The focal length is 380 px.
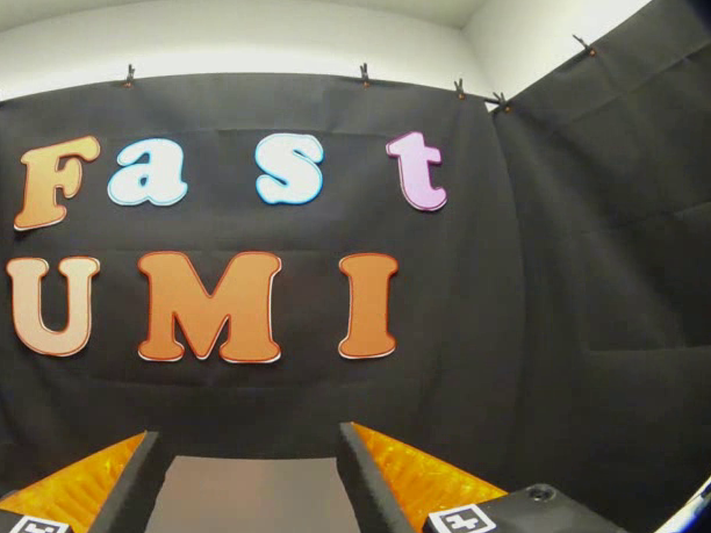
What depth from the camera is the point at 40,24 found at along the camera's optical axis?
1095 mm

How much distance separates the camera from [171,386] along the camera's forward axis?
856 mm

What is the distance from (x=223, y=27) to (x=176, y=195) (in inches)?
45.42

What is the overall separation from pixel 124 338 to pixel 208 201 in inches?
19.97

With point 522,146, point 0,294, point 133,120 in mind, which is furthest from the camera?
point 522,146

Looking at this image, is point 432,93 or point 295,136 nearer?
point 295,136

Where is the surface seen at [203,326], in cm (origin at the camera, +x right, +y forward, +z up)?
(-39.1, 91.2, -18.4)

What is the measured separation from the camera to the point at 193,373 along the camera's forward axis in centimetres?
88.0

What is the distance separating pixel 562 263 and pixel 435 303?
0.460 m

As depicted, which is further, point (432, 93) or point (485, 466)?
point (432, 93)

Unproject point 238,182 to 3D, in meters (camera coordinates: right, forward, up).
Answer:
(-0.330, 1.031, 0.283)

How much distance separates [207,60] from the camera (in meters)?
1.269

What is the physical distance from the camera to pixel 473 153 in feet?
4.119

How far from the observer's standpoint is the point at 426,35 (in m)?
1.727

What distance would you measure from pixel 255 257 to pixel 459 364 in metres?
0.712

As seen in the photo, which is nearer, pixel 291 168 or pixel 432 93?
pixel 291 168

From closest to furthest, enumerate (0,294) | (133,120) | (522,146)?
(0,294)
(133,120)
(522,146)

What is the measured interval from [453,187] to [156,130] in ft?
3.260

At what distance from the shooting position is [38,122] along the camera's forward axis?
888mm

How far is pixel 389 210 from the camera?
1.124 m

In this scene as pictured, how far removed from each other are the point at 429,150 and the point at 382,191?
26.8 cm

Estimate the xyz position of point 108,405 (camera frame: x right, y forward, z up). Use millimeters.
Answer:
(-649, 795, -453)

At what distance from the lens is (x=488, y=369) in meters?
1.110
